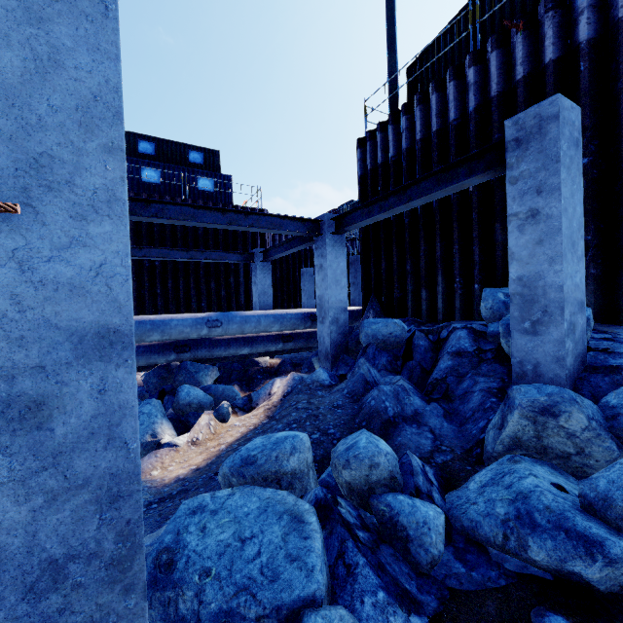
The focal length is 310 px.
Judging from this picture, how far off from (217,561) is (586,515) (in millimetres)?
2382

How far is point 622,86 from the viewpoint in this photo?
4.91 m

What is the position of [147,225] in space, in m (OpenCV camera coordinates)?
(-7.68, -4.03, 14.58)

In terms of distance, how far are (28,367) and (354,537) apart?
2.21m

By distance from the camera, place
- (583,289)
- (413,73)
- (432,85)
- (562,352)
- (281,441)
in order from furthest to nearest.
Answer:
(413,73), (432,85), (583,289), (562,352), (281,441)

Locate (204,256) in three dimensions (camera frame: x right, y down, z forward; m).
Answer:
(-3.95, -2.04, 11.54)

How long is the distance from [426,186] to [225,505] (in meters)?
5.62

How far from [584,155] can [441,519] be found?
20.9ft

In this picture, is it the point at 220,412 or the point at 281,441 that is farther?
the point at 220,412

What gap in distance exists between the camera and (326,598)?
190cm

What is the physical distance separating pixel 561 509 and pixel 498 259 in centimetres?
570

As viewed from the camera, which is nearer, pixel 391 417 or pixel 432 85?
pixel 391 417

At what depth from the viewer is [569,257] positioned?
3750 millimetres

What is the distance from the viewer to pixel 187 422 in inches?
279

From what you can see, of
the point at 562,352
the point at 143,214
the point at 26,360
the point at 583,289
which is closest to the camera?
the point at 26,360

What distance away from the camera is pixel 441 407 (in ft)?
15.1

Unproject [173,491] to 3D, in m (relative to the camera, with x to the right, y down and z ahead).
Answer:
(-1.79, 2.33, 4.04)

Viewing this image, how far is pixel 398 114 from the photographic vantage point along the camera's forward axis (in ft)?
29.7

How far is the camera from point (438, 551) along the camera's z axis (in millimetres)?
2268

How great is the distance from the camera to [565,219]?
369 centimetres

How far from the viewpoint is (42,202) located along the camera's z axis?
1.29 metres

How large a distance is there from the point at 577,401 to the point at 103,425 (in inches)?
144
